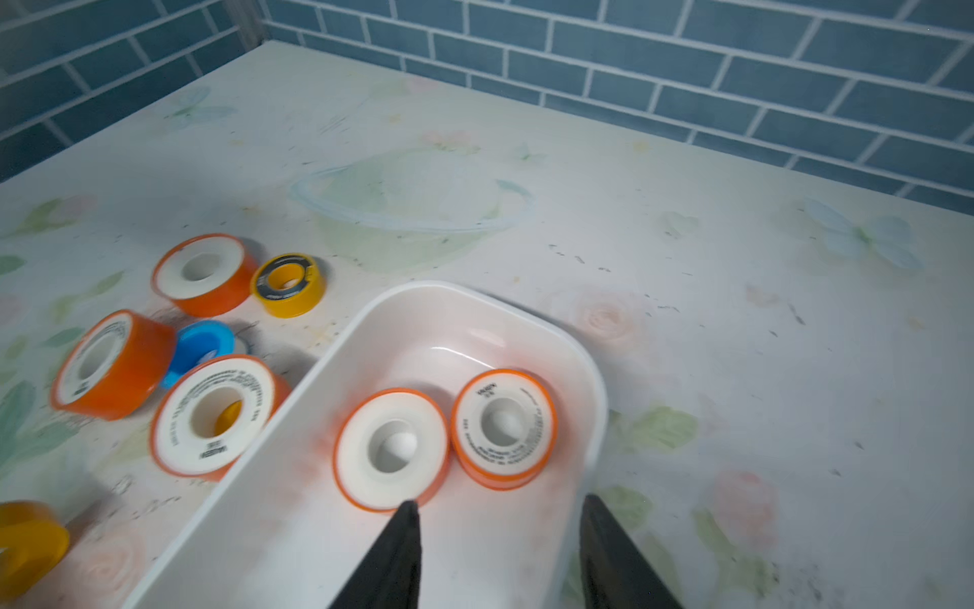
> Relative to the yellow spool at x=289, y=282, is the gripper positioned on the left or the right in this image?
Right
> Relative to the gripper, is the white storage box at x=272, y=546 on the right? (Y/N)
N
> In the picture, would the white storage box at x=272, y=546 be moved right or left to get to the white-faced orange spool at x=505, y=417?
Right
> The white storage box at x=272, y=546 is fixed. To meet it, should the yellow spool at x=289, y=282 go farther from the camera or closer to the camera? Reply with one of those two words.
Closer
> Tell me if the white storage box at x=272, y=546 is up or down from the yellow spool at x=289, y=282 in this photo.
Down
